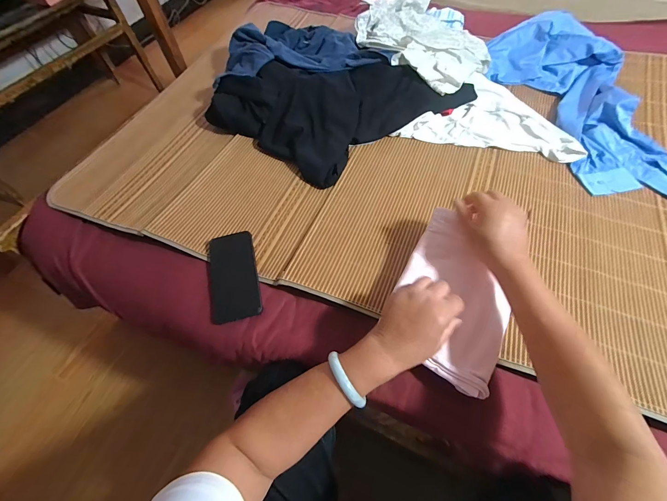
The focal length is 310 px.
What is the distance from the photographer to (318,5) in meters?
1.140

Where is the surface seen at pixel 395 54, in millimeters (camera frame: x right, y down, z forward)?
(156, -491, 770)

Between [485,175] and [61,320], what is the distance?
1347mm

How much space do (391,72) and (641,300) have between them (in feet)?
2.267

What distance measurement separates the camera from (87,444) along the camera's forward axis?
0.868 m

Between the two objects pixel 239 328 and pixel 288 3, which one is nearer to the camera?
pixel 239 328

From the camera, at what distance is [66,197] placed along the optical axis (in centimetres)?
66.0

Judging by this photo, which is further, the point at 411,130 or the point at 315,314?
the point at 411,130

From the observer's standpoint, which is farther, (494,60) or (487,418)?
(494,60)

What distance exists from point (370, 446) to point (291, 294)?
402mm

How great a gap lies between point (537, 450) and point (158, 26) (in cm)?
186.0

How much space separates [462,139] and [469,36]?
1.299ft

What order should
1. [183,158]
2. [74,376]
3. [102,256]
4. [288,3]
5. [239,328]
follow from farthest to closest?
[288,3] > [74,376] > [183,158] > [102,256] > [239,328]

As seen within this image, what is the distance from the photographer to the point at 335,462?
0.661 meters

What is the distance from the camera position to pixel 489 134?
0.722m

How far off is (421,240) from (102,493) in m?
1.069

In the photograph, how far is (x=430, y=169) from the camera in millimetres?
692

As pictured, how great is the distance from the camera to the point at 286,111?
2.450 ft

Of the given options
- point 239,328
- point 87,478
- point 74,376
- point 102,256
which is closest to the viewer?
point 239,328

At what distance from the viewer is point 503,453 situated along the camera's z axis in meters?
0.422

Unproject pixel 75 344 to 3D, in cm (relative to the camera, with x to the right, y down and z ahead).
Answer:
(-82.1, 30.0, 97.6)

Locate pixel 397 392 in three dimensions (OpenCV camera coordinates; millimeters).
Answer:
(95, 209, 452)

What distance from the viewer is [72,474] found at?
0.843 m
